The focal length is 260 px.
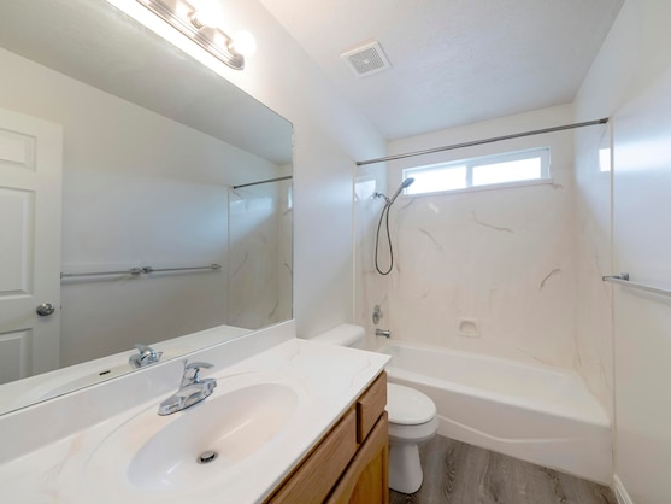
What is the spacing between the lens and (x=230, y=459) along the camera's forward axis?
29.0 inches

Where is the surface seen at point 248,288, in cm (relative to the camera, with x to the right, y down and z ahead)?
(-40, 17, 125)

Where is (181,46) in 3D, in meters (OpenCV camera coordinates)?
(-0.54, -0.73, 0.96)

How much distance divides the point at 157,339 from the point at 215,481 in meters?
0.55

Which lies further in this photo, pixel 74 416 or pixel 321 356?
pixel 321 356

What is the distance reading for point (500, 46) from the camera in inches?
54.9

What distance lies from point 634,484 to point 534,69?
2197 mm

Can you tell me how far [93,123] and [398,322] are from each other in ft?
7.86

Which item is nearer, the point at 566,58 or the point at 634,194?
the point at 634,194

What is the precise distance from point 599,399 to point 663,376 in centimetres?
77

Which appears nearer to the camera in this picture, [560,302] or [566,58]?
[566,58]

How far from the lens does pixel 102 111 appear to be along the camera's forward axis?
31.0 inches

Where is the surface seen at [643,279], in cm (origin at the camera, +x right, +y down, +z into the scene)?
(126, 11, 99)

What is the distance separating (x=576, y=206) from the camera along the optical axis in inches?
70.1

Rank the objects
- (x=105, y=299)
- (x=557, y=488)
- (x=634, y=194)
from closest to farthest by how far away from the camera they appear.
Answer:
(x=105, y=299)
(x=634, y=194)
(x=557, y=488)

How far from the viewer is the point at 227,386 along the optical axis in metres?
0.88

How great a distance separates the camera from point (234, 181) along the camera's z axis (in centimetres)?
118

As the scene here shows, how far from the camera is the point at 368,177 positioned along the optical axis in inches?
87.4

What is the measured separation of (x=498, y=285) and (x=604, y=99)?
133 cm

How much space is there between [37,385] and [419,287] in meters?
2.29

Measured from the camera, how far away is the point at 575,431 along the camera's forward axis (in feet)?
4.36

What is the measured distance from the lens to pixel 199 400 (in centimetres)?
79

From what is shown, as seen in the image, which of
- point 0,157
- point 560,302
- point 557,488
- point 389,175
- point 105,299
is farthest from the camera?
point 389,175
